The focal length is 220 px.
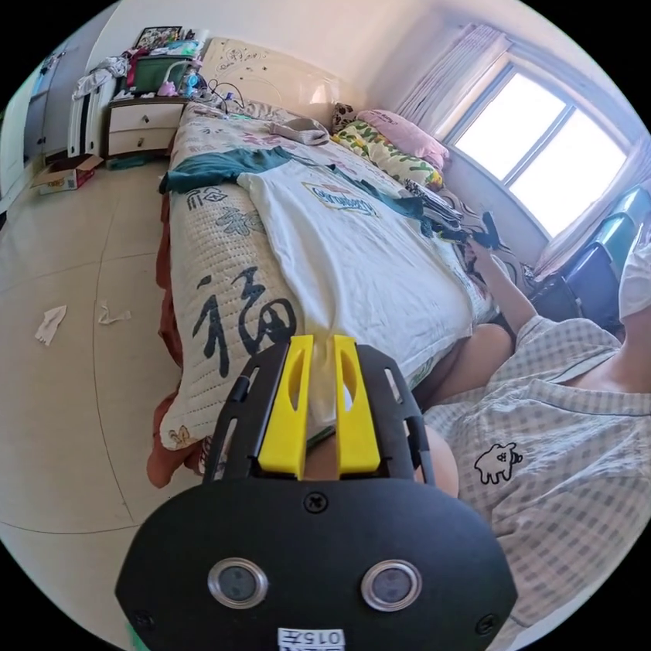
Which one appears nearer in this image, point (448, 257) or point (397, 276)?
point (397, 276)

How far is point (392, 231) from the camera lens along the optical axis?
19.57 inches

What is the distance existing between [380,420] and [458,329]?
469mm

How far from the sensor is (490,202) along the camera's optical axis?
1314 millimetres

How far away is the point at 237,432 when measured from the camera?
0.067m

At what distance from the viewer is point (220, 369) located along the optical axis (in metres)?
0.164

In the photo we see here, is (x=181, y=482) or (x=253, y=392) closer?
(x=253, y=392)

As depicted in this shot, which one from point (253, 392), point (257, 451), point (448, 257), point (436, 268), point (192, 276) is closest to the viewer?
point (257, 451)

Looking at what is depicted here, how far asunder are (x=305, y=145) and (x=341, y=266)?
0.862 meters

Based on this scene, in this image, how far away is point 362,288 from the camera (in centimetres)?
25.7

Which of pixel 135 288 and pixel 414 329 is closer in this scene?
pixel 414 329

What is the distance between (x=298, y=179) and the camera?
0.427 meters

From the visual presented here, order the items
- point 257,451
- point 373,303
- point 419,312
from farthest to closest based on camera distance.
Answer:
point 419,312
point 373,303
point 257,451

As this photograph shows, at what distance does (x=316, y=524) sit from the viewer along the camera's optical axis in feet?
0.126

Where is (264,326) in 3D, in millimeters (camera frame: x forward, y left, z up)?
(176, 51, -1)

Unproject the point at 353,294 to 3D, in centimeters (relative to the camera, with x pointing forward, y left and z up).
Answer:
(23.7, -3.1, 3.5)

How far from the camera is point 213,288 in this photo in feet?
0.626

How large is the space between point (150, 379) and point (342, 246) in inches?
23.49

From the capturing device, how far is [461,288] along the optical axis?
523 millimetres

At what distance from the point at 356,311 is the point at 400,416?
0.155 meters

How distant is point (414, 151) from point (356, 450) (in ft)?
6.339

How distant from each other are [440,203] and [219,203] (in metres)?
0.833

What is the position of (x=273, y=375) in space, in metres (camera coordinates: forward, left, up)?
(0.091, 0.023, -0.021)
